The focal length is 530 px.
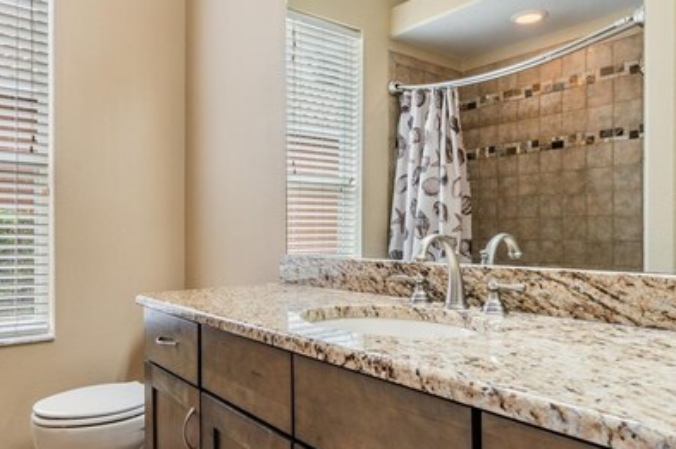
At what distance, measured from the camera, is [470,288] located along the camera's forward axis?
1416mm

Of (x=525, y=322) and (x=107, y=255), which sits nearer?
(x=525, y=322)

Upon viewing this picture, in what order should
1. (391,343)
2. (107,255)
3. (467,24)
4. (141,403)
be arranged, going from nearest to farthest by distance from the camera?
(391,343), (467,24), (141,403), (107,255)

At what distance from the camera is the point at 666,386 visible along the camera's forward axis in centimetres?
71

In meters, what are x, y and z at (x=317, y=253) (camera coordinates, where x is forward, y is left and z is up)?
(1.93, 0.08, -0.11)

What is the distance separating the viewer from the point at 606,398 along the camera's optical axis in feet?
2.10

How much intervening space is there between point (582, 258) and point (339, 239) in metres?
0.80

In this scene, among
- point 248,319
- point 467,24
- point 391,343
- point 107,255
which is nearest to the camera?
point 391,343

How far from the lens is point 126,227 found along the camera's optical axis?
7.85 feet

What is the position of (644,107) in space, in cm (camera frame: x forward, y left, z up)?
(119, -63, 24)

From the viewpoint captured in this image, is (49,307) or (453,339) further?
(49,307)

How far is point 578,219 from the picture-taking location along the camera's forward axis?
4.22 ft

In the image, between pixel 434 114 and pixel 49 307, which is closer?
pixel 434 114

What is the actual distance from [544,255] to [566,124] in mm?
310

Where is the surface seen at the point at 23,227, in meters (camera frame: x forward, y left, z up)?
(2.11, 1.35, -0.02)

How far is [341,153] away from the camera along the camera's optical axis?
73.4 inches

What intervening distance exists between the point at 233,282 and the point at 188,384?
3.28 feet

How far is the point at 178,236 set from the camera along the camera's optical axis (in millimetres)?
2572

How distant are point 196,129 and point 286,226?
0.84m

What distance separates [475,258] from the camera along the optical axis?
1.45m

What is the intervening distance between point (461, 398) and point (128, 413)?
1.50 metres

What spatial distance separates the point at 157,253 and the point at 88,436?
985 millimetres

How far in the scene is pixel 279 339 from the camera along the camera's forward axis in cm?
101
